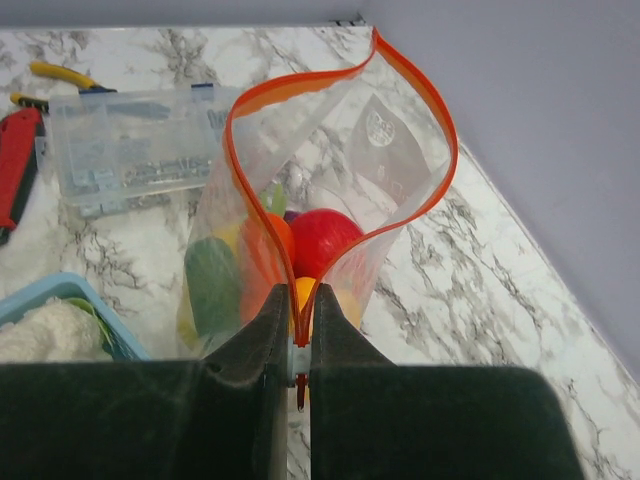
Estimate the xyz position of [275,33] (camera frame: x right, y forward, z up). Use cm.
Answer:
(-7.6, 62.8, 33.6)

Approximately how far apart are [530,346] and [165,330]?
0.391 m

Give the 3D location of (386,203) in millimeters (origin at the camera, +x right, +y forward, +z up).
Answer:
(81, 499, 49)

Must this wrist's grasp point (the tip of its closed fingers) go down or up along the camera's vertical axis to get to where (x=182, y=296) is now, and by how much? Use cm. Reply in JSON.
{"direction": "down", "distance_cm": 3.1}

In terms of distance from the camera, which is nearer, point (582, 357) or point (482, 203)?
point (582, 357)

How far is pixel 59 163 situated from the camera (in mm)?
378

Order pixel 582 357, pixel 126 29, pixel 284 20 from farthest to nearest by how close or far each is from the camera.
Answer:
pixel 284 20 > pixel 126 29 > pixel 582 357

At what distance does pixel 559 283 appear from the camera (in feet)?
1.659

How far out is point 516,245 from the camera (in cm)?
52.1

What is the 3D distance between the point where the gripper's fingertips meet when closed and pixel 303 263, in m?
0.146

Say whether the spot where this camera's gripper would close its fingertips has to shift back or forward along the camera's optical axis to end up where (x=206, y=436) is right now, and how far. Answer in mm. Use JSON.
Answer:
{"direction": "back", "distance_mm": 111}

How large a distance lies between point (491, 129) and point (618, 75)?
6.64 inches

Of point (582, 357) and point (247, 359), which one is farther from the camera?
point (582, 357)

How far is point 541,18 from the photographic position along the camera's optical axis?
46.1 cm

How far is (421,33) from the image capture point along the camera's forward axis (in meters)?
0.632

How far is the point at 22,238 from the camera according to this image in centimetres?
36.1

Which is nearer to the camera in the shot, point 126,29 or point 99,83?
point 99,83

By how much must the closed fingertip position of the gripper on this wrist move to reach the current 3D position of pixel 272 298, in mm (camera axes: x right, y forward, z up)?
(-10, -23, 2)

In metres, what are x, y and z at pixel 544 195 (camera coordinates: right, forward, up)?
(0.293, 0.514, 0.061)

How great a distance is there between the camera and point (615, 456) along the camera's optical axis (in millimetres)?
400

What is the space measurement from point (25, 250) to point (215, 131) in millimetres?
231

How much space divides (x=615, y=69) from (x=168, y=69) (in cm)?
53.1

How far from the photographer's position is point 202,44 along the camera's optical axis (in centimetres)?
56.7

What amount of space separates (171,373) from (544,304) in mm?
535

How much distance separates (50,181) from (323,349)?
1.397ft

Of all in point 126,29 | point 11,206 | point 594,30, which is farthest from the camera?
point 126,29

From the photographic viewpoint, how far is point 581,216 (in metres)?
0.477
